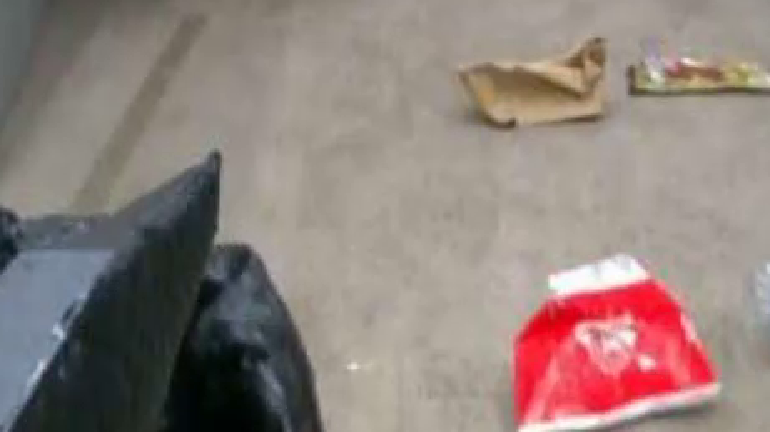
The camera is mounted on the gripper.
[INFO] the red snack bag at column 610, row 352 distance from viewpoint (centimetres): 66.2
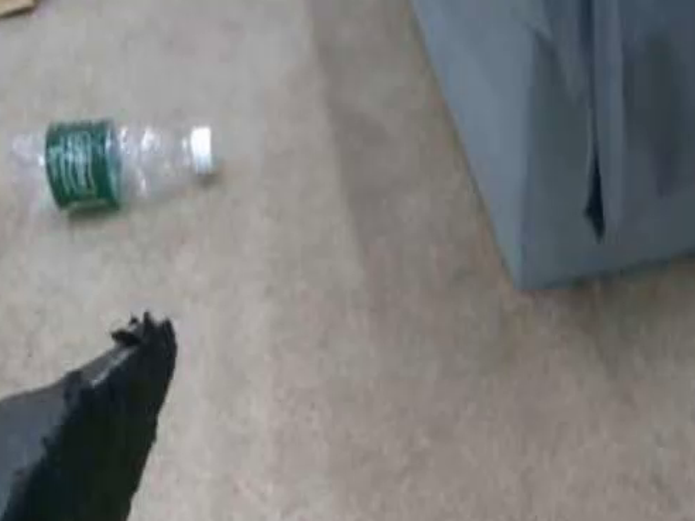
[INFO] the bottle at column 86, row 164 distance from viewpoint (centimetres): 62.9
